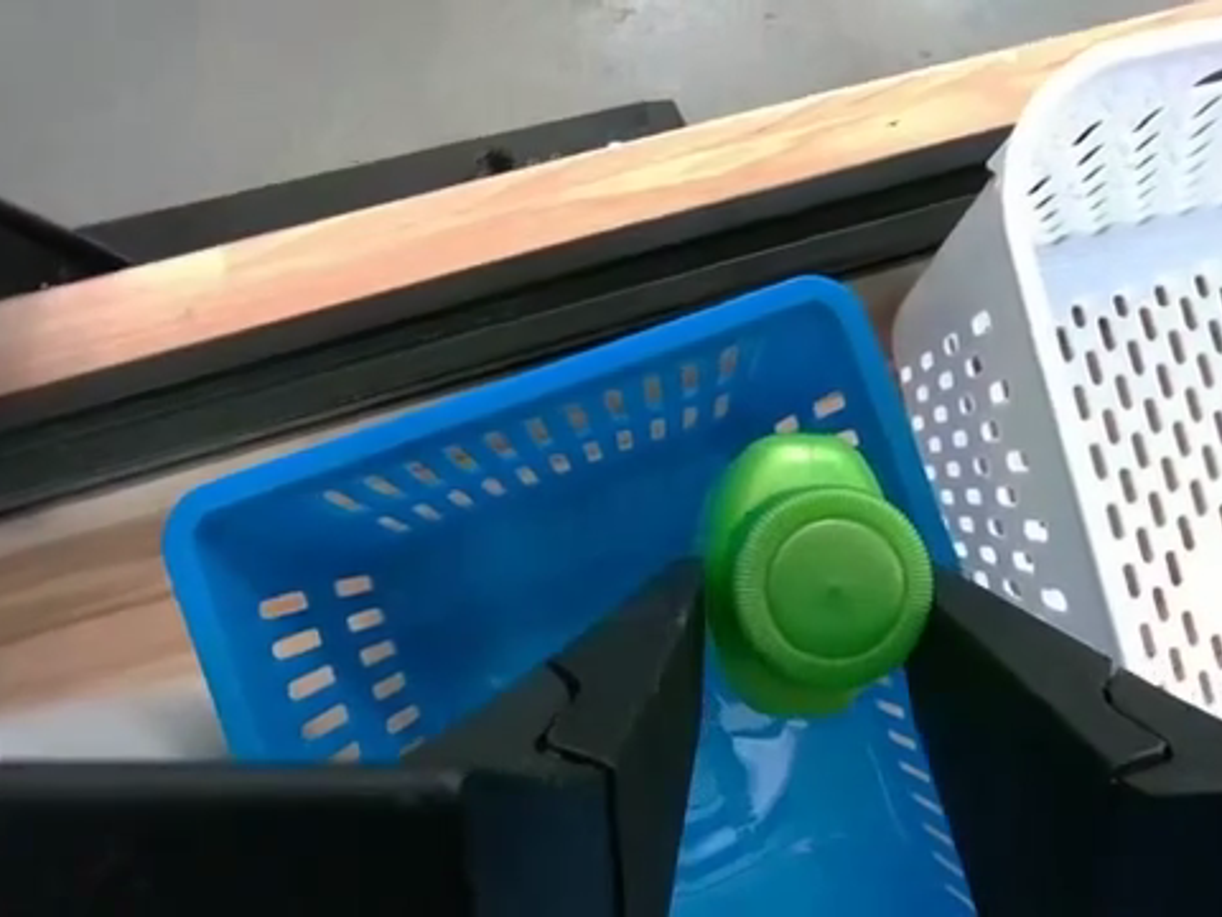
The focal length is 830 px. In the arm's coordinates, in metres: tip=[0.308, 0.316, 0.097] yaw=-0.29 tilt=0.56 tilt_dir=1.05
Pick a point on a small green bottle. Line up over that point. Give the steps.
Small green bottle: pixel (815, 574)
Going straight down, the gripper lands at: (807, 609)
Gap right in the picture: about -0.004 m
Gap up in the picture: about 0.003 m
Picture right, in the arm's axes = (cos(yaw), sin(yaw)) = (cos(-0.29), sin(-0.29)) = (0.958, -0.286)
Picture up, in the arm's axes = (-sin(yaw), cos(yaw)) = (0.286, 0.958)
Move = gap right * picture right + gap up * picture up = -0.004 * (0.958, -0.286) + 0.003 * (0.286, 0.958) = (-0.003, 0.004) m
Target = tip + move = (0.308, 0.316) + (-0.003, 0.004) = (0.305, 0.320) m
Distance to move = sqrt((-0.003)^2 + 0.004^2) = 0.005 m
Lined up before moving (within 0.02 m)? 0.005 < 0.02, so yes
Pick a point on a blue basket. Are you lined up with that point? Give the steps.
Blue basket: pixel (459, 551)
Going straight down, the gripper lands at: (807, 609)
Gap right in the picture: about -0.059 m
Gap up in the picture: about 0.015 m
Picture right, in the arm's axes = (cos(yaw), sin(yaw)) = (cos(-0.29), sin(-0.29)) = (0.958, -0.286)
Picture up, in the arm's axes = (-sin(yaw), cos(yaw)) = (0.286, 0.958)
Move = gap right * picture right + gap up * picture up = -0.059 * (0.958, -0.286) + 0.015 * (0.286, 0.958) = (-0.052, 0.031) m
Target = tip + move = (0.308, 0.316) + (-0.052, 0.031) = (0.256, 0.347) m
Distance to move = sqrt((-0.052)^2 + 0.031^2) = 0.061 m
Lined up (within 0.02 m)? 0.061 >= 0.02, so no
